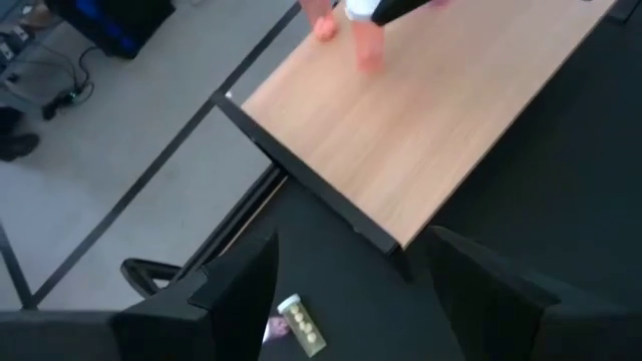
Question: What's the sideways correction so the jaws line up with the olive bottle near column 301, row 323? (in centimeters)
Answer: 3.5 to the left

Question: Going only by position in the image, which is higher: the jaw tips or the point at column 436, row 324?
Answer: the jaw tips

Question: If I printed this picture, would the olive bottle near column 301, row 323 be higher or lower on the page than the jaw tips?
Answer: lower

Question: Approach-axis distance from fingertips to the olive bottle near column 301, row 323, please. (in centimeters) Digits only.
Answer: 18.4

